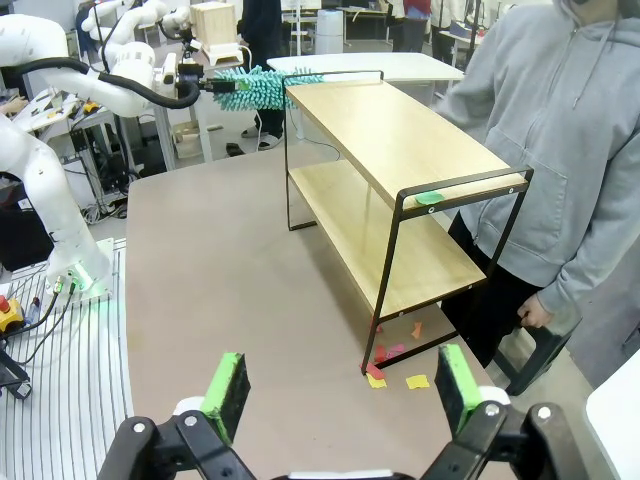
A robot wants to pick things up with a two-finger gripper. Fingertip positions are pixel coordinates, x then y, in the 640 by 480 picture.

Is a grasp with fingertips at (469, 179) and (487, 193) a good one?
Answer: Yes

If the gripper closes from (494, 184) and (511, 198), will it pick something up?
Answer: No

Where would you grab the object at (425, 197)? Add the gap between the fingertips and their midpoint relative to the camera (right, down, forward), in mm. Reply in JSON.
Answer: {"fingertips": [[465, 172], [514, 191]], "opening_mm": 64, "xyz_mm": [200, -78, 383]}

